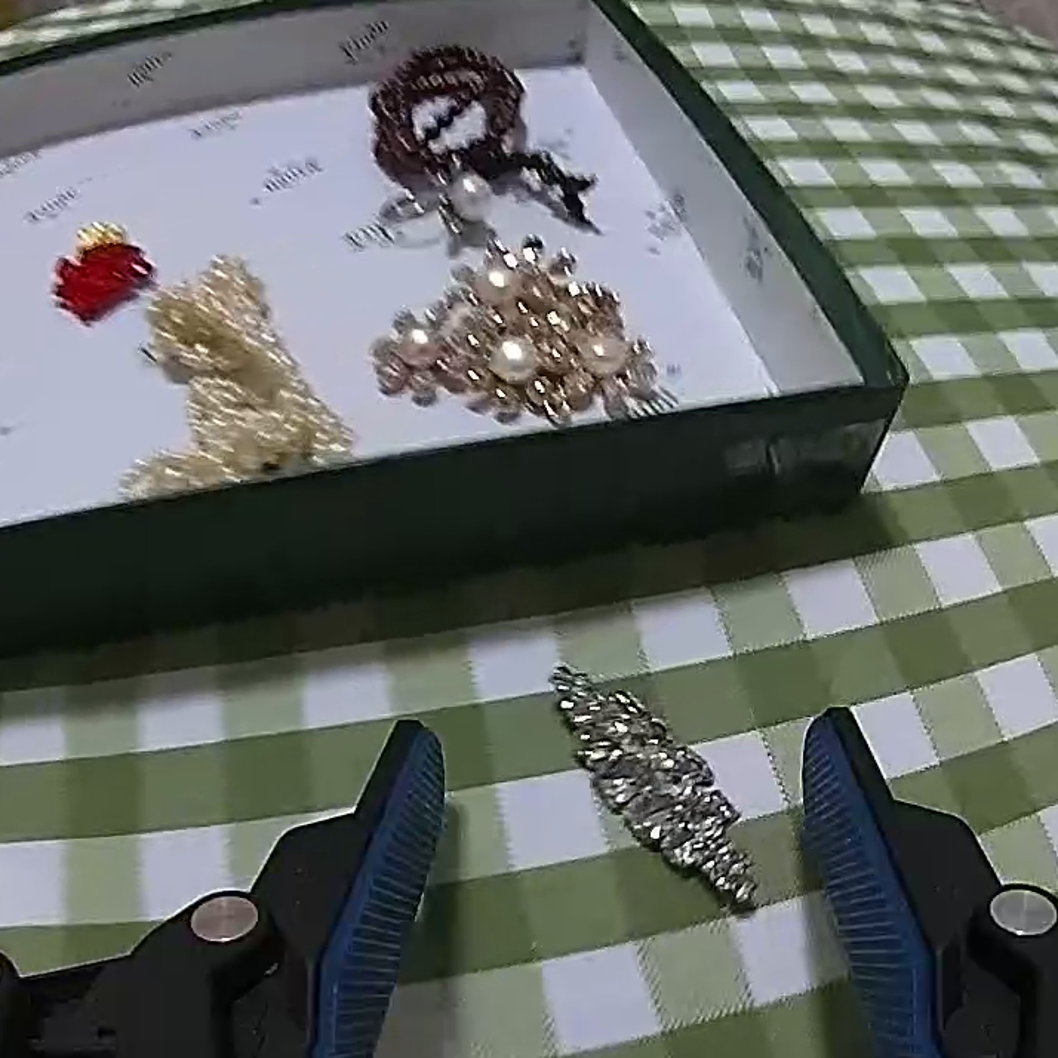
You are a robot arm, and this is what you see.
Is this statement false or true: the red charm is not to the left of the silver rhinestone brooch?
=> false
If the image were wrongly displayed as its mirror image, which way would one look from the red charm to find the silver rhinestone brooch, left or right?
=> left
Where should a robot be, right or left of the dark green tray @ (202, 563), to pull it away from the side edge of the picture it's nearest?
=> right
